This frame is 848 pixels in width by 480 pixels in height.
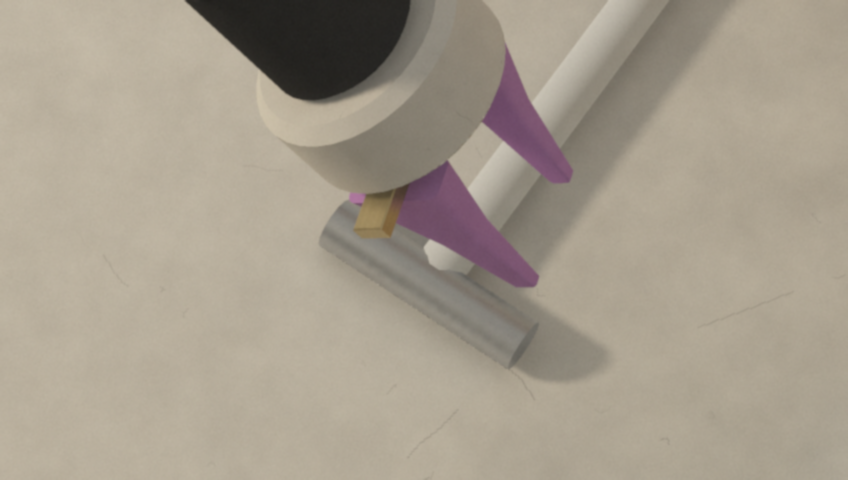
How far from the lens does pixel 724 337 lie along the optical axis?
1203mm

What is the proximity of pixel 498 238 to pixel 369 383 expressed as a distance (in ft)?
1.274

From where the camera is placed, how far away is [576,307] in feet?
3.963

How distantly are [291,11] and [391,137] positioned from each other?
0.174 feet

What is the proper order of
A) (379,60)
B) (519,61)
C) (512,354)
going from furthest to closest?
1. (519,61)
2. (512,354)
3. (379,60)

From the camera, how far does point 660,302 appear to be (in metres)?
1.209

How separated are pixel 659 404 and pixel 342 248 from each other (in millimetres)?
168

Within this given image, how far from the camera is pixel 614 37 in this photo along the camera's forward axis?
4.047ft

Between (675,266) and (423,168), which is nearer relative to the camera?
(423,168)

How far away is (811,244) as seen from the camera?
4.004 ft

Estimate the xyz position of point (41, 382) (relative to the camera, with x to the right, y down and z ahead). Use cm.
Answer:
(-18.2, 6.8, 119.3)

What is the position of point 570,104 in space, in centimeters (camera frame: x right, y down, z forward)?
(7.2, -6.6, 122.1)

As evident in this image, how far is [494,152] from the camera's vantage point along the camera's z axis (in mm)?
1238

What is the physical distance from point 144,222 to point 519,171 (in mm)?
185

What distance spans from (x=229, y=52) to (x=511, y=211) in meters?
0.168

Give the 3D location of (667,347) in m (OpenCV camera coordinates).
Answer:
(0.117, 0.052, 1.201)

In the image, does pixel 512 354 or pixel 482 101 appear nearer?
pixel 482 101

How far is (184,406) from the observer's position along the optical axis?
46.79 inches

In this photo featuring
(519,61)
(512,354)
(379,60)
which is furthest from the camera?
(519,61)

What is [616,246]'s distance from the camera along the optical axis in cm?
122.0

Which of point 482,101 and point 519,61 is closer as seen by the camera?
point 482,101

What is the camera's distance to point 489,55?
76.4 centimetres

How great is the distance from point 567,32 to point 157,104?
0.209m
